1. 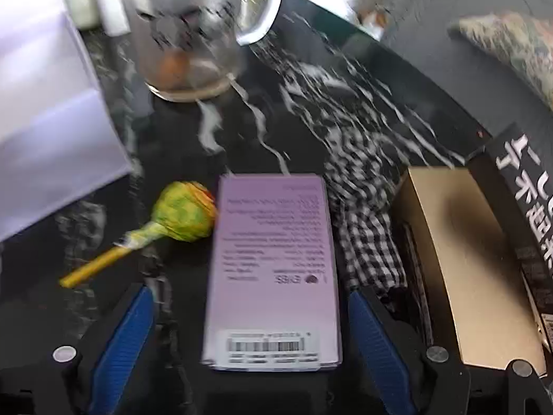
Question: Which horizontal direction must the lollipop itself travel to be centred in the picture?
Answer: right

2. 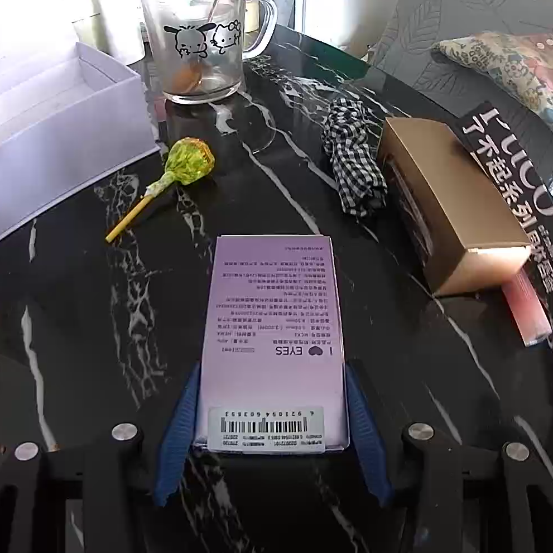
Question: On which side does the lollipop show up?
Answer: left

